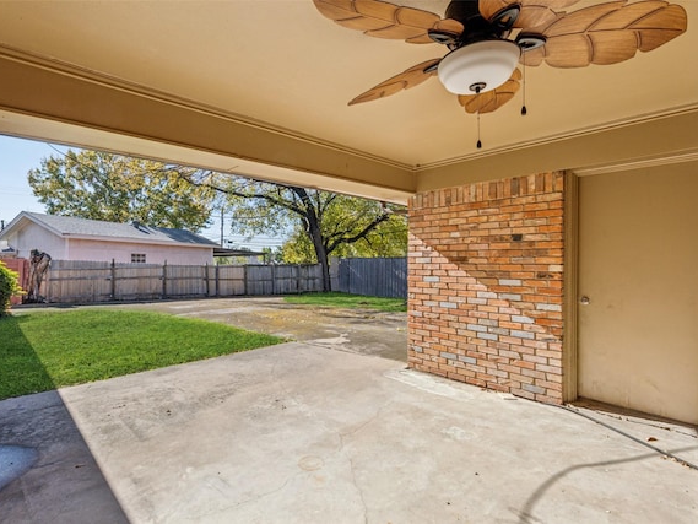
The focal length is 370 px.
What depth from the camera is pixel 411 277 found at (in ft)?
14.4

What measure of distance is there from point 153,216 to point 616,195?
23.4 m

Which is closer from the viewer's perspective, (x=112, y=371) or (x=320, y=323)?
(x=112, y=371)

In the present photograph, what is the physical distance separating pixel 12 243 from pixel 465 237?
68.9 ft

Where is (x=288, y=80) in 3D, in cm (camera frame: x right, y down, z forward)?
(-37, -111, 227)

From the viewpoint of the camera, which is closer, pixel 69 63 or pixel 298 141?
pixel 69 63

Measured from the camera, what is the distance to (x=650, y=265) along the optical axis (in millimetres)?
3078

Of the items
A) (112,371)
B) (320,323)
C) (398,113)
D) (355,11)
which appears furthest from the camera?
(320,323)

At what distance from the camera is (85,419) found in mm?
2915

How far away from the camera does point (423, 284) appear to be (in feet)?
14.0

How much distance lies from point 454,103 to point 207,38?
63.6 inches

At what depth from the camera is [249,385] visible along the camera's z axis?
3.76m

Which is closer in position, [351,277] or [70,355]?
[70,355]

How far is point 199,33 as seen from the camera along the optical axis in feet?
5.87

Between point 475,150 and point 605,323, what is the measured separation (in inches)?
76.5

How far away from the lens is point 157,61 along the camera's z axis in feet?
6.73

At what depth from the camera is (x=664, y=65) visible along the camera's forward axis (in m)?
2.14

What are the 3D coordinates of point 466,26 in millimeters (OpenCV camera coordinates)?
(459, -922, 1476)

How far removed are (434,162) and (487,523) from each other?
3.33m

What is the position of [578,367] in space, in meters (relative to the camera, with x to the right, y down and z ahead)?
(2.06, 0.95, 3.43)

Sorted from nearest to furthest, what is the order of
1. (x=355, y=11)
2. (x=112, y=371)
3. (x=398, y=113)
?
1. (x=355, y=11)
2. (x=398, y=113)
3. (x=112, y=371)

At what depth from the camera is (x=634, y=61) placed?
211 cm

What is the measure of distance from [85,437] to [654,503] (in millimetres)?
3523
